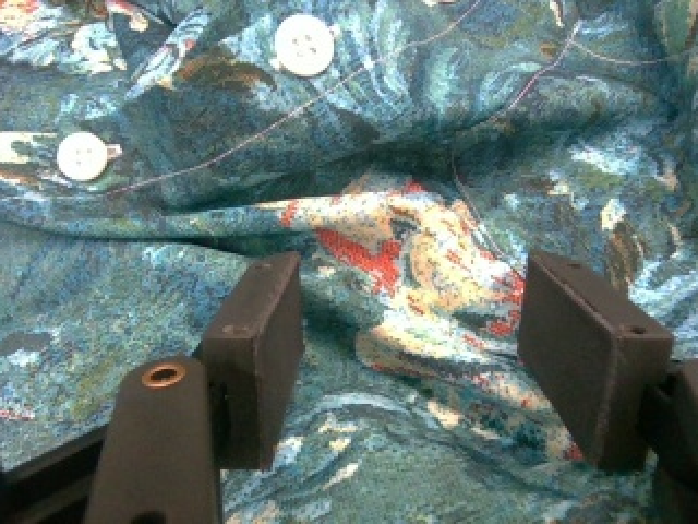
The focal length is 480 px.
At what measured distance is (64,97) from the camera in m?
0.17

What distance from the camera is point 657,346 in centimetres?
6.7

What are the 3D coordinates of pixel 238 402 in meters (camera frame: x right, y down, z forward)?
(-0.016, 0.021, 0.072)

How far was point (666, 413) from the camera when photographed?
64 millimetres

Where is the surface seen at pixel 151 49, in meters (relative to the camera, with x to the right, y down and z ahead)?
(-0.073, -0.079, 0.180)

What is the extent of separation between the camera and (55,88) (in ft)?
0.57

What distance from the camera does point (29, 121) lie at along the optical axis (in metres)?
0.17

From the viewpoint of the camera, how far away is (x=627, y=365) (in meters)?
0.07

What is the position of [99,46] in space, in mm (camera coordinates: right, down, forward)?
(-96, -83, 185)

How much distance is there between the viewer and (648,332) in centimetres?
6.7

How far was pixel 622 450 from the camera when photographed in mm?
69

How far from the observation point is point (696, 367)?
0.214 feet
